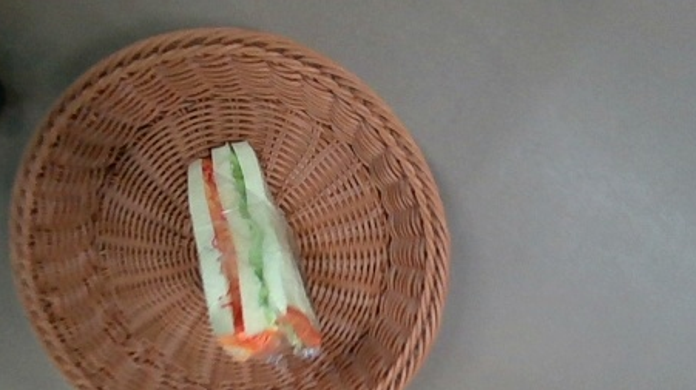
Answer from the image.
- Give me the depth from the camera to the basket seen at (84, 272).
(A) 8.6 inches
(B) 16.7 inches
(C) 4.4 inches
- B
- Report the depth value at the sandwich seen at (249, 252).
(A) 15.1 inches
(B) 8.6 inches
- A
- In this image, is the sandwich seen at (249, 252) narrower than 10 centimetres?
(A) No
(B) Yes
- B
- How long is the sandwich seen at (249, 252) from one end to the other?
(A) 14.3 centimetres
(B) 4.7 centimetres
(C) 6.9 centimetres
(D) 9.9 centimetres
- A
